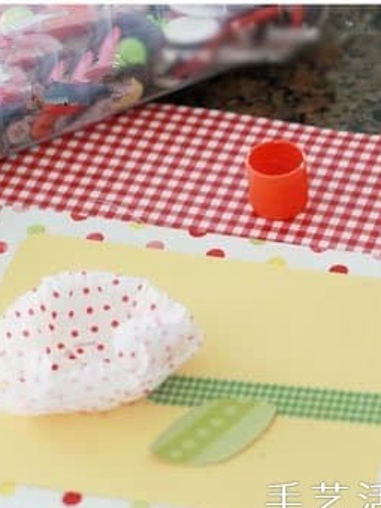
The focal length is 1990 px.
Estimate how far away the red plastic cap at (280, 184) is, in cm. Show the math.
Edge pixels: (277, 139), (277, 220)
True span ≈ 3.2 cm
Apparent span = 220 - 139 = 81 px
Distance from the camera = focal length × true span / apparent span = 1990 × 3.2 / 81 = 78.6 cm
